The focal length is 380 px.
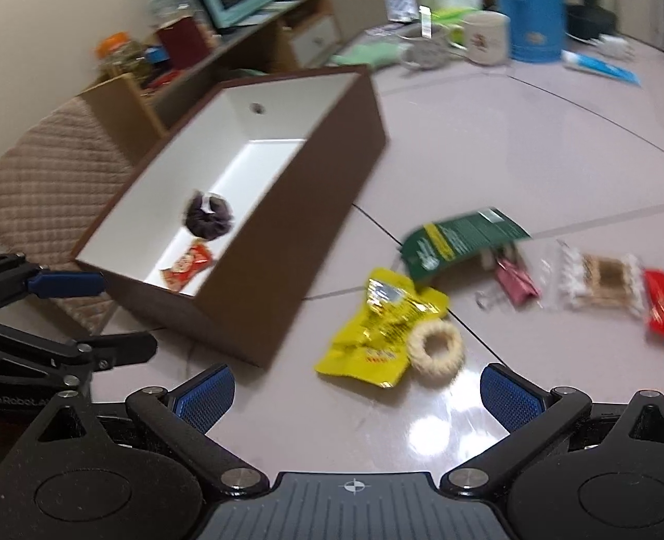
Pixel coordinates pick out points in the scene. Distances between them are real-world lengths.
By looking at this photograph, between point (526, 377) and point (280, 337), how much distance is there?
0.22 metres

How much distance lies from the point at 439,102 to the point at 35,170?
36.81 inches

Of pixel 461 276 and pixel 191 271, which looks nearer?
pixel 461 276

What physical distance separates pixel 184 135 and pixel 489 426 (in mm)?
498

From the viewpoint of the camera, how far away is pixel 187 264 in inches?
17.25

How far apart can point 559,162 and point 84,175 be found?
1.05 m

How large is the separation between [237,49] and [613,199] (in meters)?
1.33

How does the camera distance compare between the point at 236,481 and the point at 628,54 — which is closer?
the point at 236,481

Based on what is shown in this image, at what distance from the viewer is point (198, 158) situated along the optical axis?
1.700 feet

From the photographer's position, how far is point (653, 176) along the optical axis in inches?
13.08

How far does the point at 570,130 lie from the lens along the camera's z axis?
41.5cm

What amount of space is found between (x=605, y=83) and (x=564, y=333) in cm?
46.9

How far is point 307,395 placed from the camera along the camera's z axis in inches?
12.53

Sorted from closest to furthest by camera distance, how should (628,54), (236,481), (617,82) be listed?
(236,481) → (617,82) → (628,54)

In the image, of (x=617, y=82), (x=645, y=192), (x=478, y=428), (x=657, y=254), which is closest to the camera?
(x=478, y=428)

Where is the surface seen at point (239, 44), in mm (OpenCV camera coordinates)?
(-345, -819, 1212)

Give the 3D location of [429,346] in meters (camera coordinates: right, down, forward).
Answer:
(0.077, 0.061, 0.296)

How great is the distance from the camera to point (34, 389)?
0.391ft

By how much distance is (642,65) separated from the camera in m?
0.47

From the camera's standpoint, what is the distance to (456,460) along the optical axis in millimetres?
249

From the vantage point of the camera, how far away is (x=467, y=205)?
39.0cm

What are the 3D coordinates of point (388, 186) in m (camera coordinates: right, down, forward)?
(0.066, -0.097, 0.443)

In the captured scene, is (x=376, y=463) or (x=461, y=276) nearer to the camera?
(x=376, y=463)
